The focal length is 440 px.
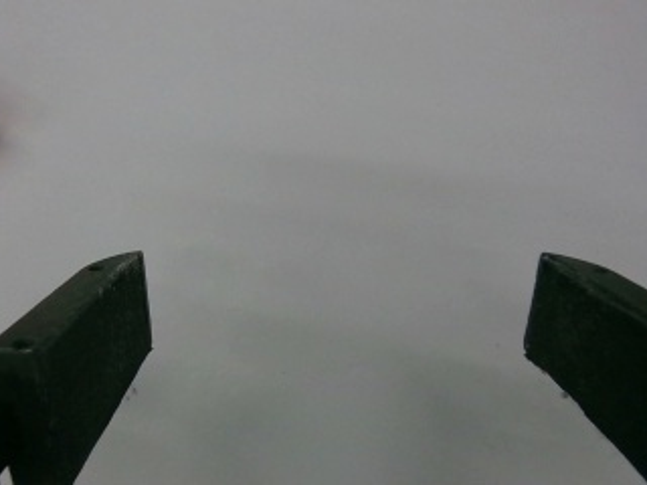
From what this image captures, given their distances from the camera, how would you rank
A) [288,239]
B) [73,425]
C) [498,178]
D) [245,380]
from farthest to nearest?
[498,178], [288,239], [245,380], [73,425]

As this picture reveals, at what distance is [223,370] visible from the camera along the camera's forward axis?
0.120 meters

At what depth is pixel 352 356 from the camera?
0.125m

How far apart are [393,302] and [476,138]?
82 millimetres

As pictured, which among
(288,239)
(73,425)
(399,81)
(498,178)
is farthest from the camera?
(399,81)

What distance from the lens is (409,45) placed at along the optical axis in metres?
0.210

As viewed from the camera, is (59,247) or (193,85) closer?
(59,247)

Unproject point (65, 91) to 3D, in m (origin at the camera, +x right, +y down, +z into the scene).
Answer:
(-0.109, -0.064, 0.179)

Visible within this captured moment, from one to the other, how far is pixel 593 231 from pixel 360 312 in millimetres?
87

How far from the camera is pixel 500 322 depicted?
0.439 feet

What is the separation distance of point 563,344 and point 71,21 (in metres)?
0.244

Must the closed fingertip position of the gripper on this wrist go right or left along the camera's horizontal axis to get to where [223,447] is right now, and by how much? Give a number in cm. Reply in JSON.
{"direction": "left", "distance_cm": 2.8}

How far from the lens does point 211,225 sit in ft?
0.480

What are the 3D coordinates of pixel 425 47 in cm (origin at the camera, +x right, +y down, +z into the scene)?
(4.8, -9.2, 21.0)

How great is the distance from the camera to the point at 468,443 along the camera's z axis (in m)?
0.115

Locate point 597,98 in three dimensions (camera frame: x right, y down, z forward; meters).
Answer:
(0.118, -0.062, 0.195)

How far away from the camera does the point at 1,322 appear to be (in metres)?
0.123

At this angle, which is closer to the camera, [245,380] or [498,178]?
[245,380]

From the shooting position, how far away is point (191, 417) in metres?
0.113

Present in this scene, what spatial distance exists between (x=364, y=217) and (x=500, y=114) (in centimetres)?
8.1

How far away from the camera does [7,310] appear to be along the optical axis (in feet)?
0.410

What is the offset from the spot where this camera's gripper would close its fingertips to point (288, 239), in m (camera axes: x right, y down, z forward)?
(-0.014, -0.007, 0.033)

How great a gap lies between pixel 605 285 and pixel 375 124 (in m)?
0.118

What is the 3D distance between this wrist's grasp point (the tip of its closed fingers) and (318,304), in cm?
2.4

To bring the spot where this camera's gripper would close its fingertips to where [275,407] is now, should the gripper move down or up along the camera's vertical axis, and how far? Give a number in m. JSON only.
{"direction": "down", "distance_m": 0.037}

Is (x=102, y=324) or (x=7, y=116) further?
(x=7, y=116)

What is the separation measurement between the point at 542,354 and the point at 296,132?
0.119 meters
